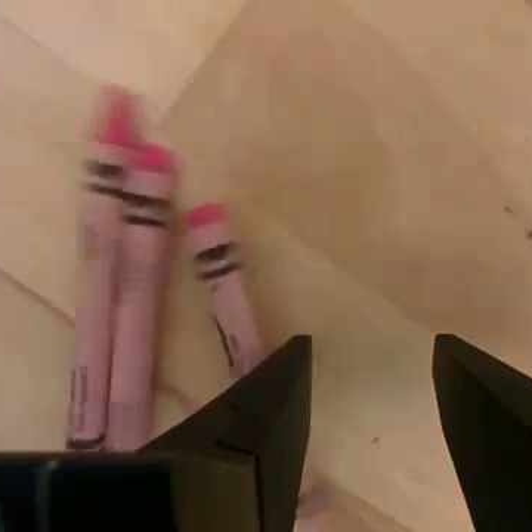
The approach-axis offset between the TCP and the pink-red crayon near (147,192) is 0.9 cm.
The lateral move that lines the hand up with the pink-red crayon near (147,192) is 5.2 cm to the left.
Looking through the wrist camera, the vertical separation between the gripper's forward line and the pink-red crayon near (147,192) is 3.4 cm up.
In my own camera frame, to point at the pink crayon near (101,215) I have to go up.
